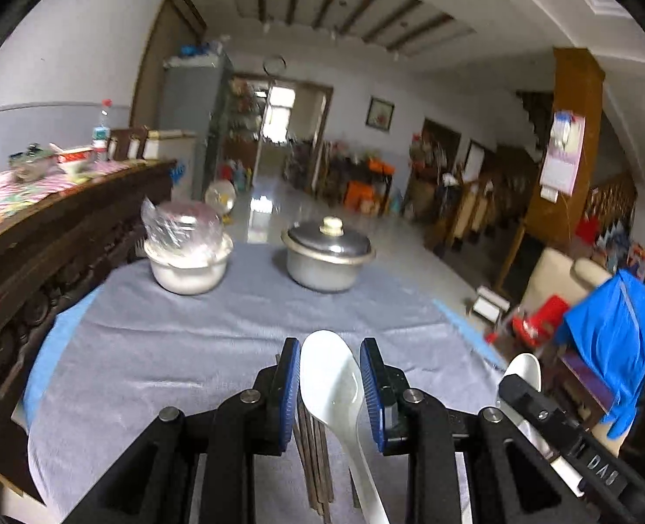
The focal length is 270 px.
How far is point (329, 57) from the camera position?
12.069 ft

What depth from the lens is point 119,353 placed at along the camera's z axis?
29.5cm

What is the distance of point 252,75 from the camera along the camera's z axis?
365.0cm

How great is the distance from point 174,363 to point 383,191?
14.197 feet

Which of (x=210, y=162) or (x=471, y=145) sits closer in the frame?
(x=210, y=162)

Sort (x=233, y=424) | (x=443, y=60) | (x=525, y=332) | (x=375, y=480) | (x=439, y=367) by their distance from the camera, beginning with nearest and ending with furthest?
1. (x=233, y=424)
2. (x=375, y=480)
3. (x=439, y=367)
4. (x=525, y=332)
5. (x=443, y=60)

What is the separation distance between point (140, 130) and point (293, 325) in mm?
1284

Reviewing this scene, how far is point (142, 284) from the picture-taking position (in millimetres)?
456

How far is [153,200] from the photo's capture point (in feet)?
2.289

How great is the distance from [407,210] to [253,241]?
3431 millimetres

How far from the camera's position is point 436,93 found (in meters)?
4.145

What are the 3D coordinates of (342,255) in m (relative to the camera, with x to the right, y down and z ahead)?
(0.041, -0.014, 0.551)

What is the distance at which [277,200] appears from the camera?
3.903 m

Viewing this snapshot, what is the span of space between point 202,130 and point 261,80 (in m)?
2.180

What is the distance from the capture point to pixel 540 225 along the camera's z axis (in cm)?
164.1

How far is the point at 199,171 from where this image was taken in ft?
8.188

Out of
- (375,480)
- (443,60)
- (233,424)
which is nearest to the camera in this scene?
(233,424)

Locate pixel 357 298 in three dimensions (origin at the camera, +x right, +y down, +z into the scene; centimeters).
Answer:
(7.8, 8.2, 59.4)

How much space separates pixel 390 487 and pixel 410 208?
5033mm

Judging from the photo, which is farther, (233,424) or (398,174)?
(398,174)

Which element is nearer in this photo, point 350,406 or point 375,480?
point 350,406

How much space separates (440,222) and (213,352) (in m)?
3.381

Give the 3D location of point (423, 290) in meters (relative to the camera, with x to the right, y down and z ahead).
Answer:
(0.863, 0.234, 2.164)
